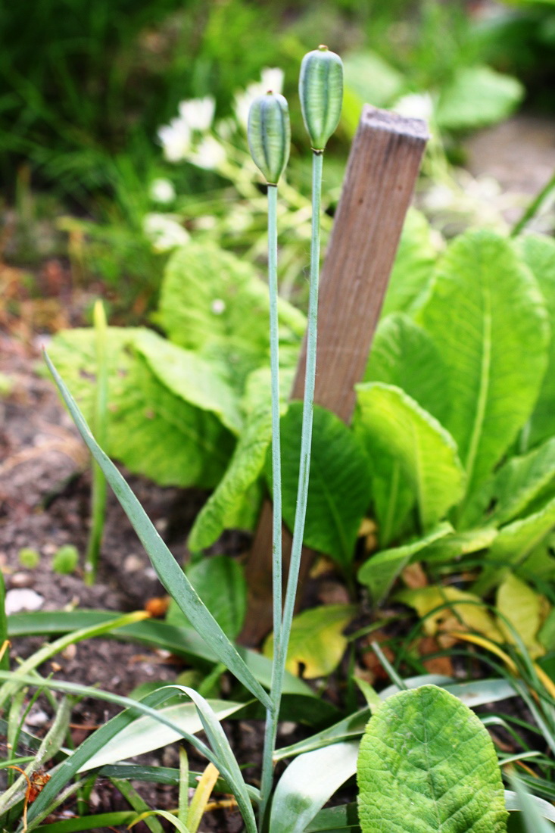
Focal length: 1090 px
Of the plant stem at x=300, y=497 and the weathered wood stake at x=349, y=304, the one in front from the camera's view is the plant stem.
In the real world, the longest dimension of the green grass blade at x=162, y=554 is about 17cm.
Based on the photo, the length of the plant stem at x=300, y=497 is estimated at 27cm.
The overall length of the green seed pod at x=321, y=94 works out to 4cm.
